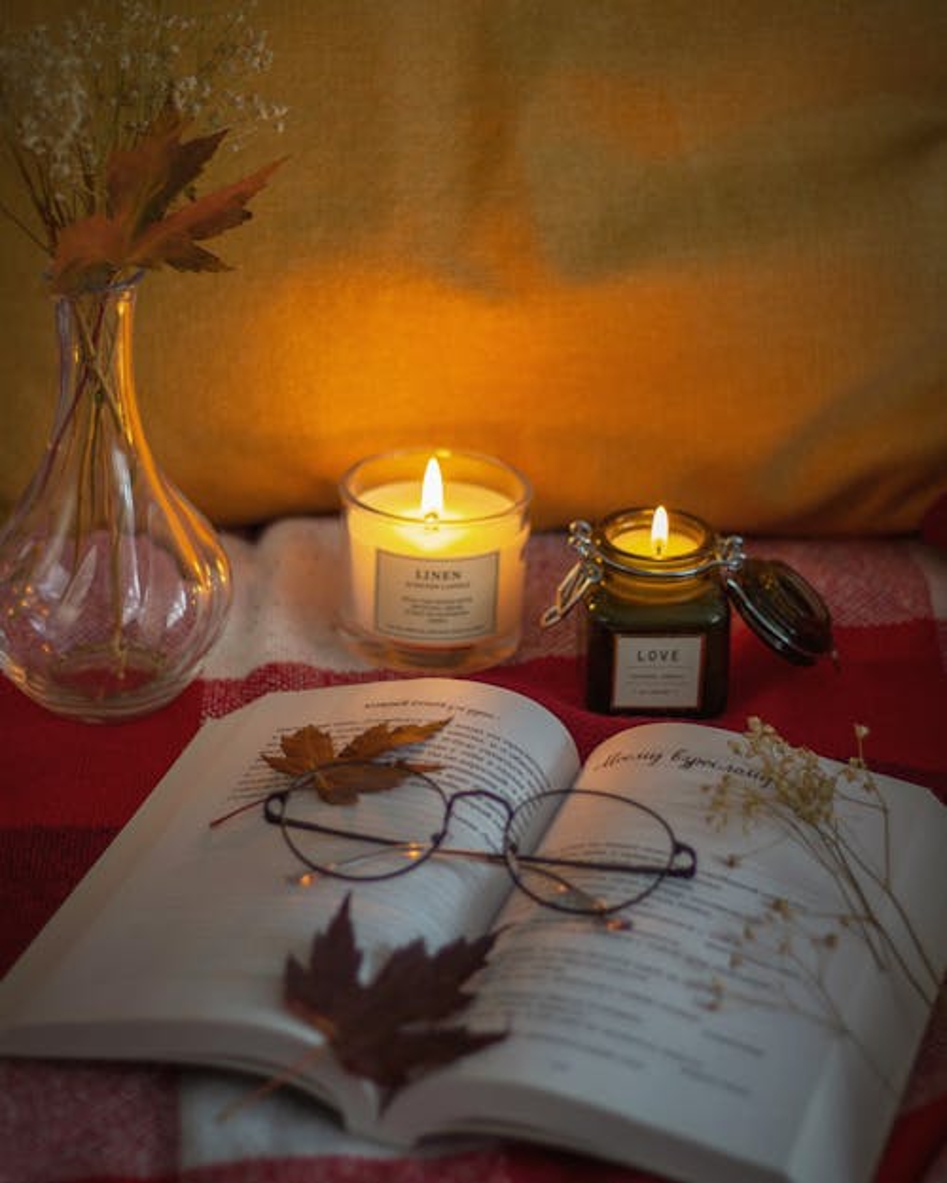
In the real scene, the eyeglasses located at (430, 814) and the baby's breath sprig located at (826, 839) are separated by 12.4 centimeters, point to point.
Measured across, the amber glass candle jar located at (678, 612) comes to 9.8 centimeters.
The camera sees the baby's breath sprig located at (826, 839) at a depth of 72.6 centimeters.
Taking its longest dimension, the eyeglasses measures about 13.5 centimeters.
